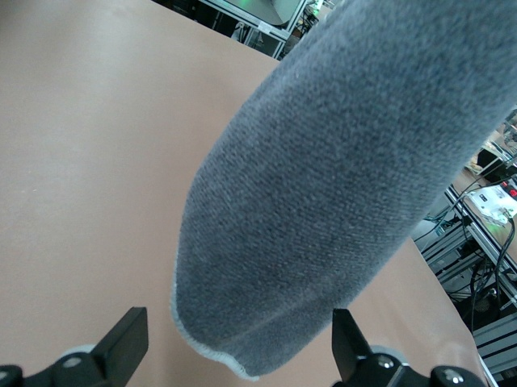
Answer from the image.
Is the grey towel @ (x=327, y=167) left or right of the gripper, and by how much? For the grey towel @ (x=327, y=167): 1.5 in right.
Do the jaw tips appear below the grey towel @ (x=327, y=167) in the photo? Yes.
